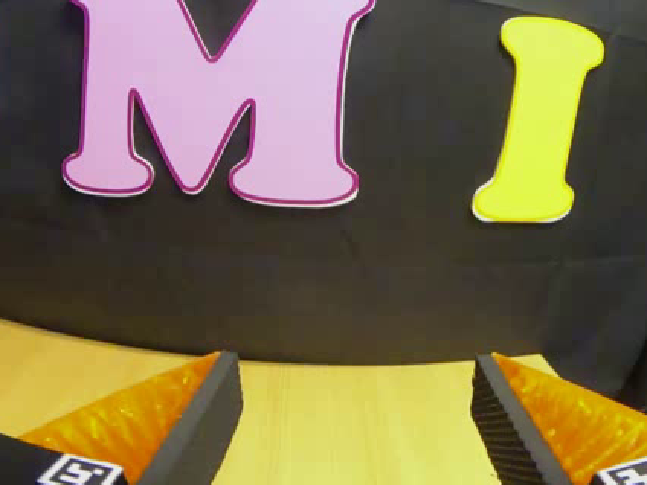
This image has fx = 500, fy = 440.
The direct distance between the wooden table at (322, 438) and pixel (478, 220) works out to 15.2 inches.
In this image, the depth of pixel (363, 220) is roughly 24.0 inches.
When pixel (560, 19) and pixel (508, 369) are compared by camera distance, the farther is pixel (560, 19).
